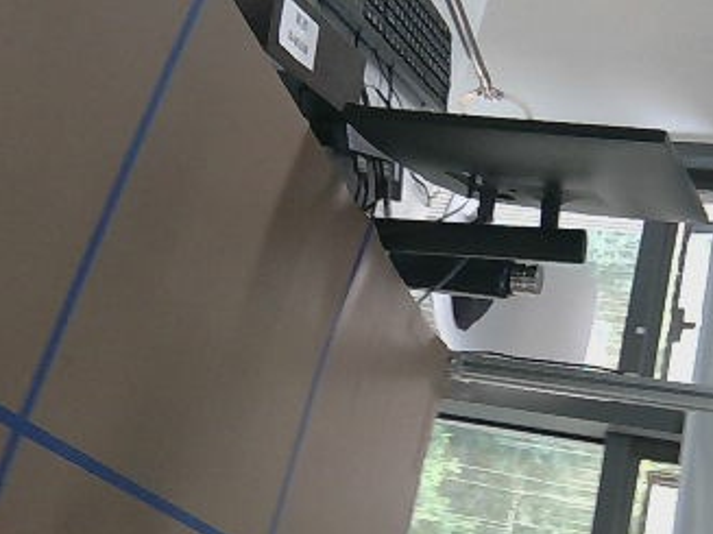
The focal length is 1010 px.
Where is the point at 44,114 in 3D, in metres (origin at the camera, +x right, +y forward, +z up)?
(-0.205, 0.677, 0.100)

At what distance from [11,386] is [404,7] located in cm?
90.4

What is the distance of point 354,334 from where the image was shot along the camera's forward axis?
116.6cm

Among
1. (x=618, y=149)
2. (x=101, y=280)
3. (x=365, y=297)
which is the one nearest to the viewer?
(x=101, y=280)

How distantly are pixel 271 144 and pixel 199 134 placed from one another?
118 millimetres

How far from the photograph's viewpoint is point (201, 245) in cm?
85.9

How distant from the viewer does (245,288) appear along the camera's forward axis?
0.934 metres

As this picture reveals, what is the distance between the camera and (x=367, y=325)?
1.195 meters

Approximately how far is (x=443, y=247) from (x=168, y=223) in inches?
19.45

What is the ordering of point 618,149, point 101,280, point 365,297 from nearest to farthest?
point 101,280 < point 618,149 < point 365,297

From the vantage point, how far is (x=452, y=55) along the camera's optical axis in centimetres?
165.6

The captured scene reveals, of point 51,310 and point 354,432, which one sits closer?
point 51,310

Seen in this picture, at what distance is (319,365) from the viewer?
3.580 ft

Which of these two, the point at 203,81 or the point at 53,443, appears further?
the point at 203,81

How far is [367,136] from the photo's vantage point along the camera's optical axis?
1076 millimetres

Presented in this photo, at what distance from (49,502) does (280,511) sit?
1.188 feet

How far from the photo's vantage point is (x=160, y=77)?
0.786m

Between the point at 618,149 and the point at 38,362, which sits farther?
the point at 618,149

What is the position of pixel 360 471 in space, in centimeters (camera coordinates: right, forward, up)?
(0.5, 121.9, -24.9)

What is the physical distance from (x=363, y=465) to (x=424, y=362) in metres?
0.215

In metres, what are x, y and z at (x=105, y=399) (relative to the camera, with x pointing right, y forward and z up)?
(-0.188, 0.762, -0.100)

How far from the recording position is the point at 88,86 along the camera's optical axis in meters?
0.712

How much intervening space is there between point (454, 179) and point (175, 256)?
0.472 meters
